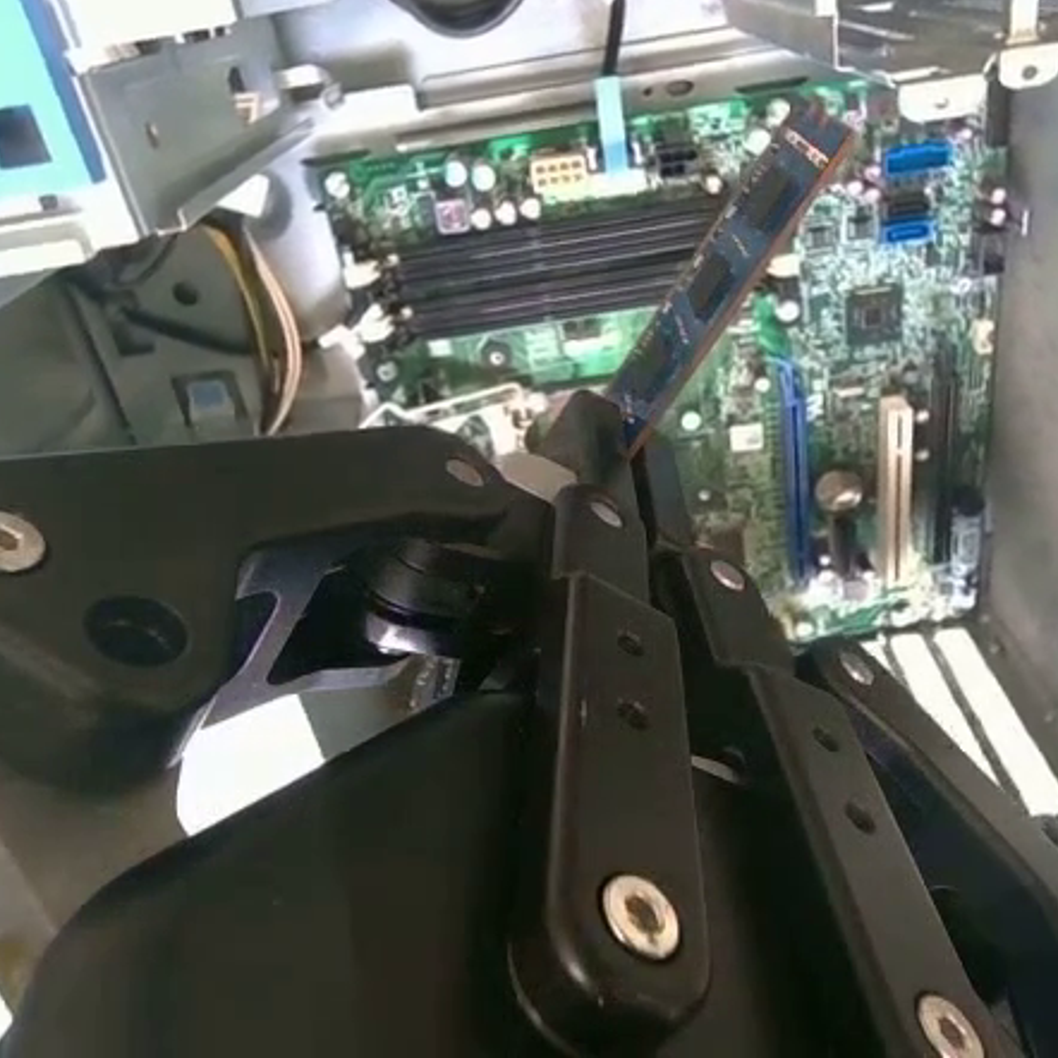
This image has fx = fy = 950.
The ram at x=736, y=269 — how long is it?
Probably 2.1 inches.
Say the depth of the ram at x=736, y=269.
Roughly 5.6 inches from the viewpoint.
